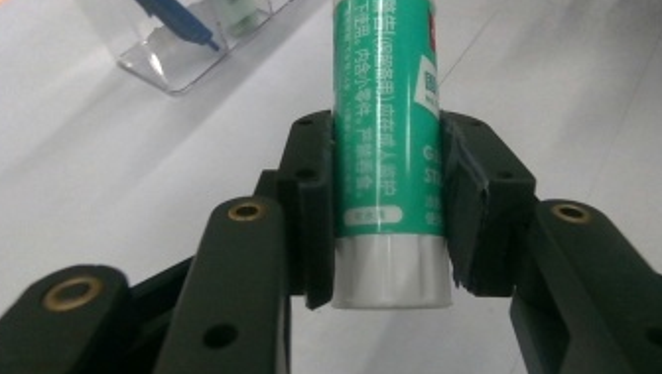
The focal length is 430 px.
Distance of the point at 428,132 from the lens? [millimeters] I'd say 90 millimeters.
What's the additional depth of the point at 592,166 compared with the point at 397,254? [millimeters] It's 113 millimeters deeper.
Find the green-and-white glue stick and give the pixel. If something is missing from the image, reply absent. 387,101
